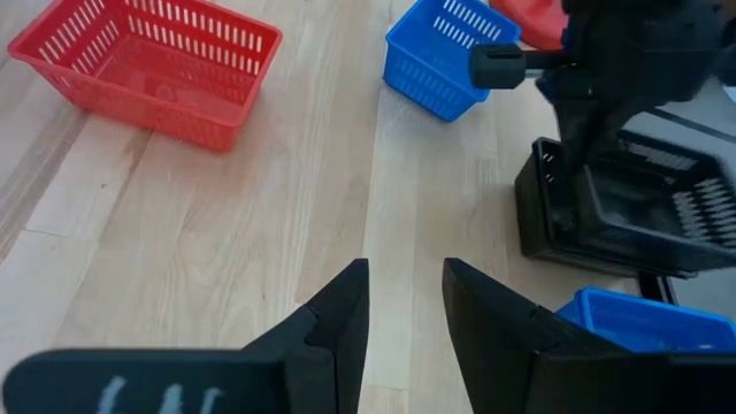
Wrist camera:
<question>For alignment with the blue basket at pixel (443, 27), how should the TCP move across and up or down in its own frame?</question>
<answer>Right: 8.0 cm; up: 10.7 cm.</answer>
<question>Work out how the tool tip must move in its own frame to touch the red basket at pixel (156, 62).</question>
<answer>Left: 20.1 cm; up: 6.4 cm; forward: 25.8 cm.</answer>
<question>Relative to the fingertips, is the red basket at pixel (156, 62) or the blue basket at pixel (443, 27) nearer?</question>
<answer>The red basket.</answer>
